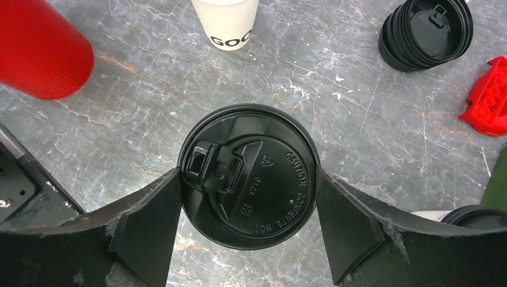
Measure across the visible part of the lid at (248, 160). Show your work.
Actual size ≈ 8.5 cm
Edge pixels: (248, 104), (248, 249)
Size in the image = 249 - 104 = 145 px
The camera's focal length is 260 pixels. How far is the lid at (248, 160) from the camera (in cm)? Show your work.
Distance = focal length · actual size / size in the image = 260 · 8.5 / 145 = 15.2 cm
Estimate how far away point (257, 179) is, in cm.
14.8
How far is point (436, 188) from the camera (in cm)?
33.1
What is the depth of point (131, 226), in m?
0.081
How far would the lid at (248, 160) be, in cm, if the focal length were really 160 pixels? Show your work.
Distance = focal length · actual size / size in the image = 160 · 8.5 / 145 = 9.4 cm
